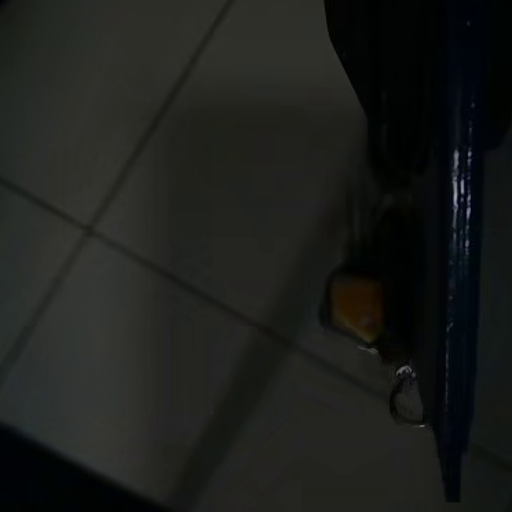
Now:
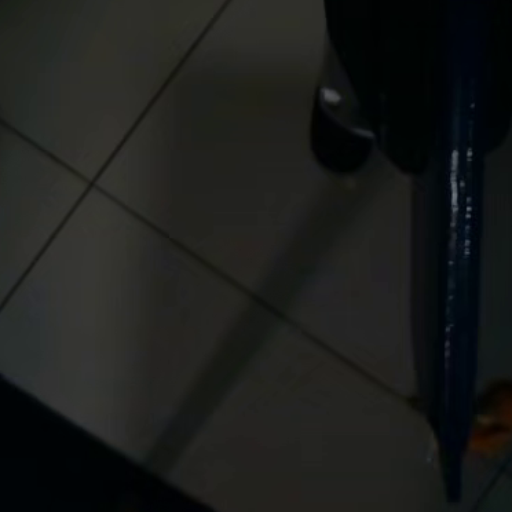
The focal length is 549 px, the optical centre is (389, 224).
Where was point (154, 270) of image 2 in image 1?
[160, 310]
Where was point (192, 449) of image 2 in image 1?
[213, 485]
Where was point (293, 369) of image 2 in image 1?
[307, 397]
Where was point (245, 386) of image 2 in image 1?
[261, 417]
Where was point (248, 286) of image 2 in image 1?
[255, 318]
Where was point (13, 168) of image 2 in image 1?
[10, 221]
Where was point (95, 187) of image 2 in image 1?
[94, 234]
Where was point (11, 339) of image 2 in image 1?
[23, 392]
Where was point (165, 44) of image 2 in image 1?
[151, 84]
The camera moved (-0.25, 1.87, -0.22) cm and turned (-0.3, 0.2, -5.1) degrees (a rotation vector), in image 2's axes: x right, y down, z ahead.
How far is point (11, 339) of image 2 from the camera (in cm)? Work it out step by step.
Match in image 1: (23, 392)
Lens distortion: small
Without the rotation = (23, 392) rotated by (0.3, -0.2, 5.1) degrees = (7, 356)
Disparity in y = 356 - 339 = 17 px
Pixels from centre = 356 - 224 = 132 px
Depth = (focal length * move down - pixels from centre * move ahead) / disparity = (549 * 1.87 - 132 * (-0.22)) / 17 = (1026.63 - (-29.04)) / 17 = 1055.67 / 17 = 62.1 cm
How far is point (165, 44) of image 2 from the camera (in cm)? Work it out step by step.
Match in image 1: (151, 84)
Lens distortion: small
Without the rotation = (151, 84) rotated by (0.3, -0.2, 5.1) degrees = (162, 60)
Disparity in y = 60 - 44 = 16 px
Pixels from centre = 60 - 224 = -164 px
Depth = (focal length * move down - pixels from centre * move ahead) / disparity = (549 * 1.87 - (-164) * (-0.22)) / 16 = (1026.63 - 36.08) / 16 = 990.55 / 16 = 61.9 cm
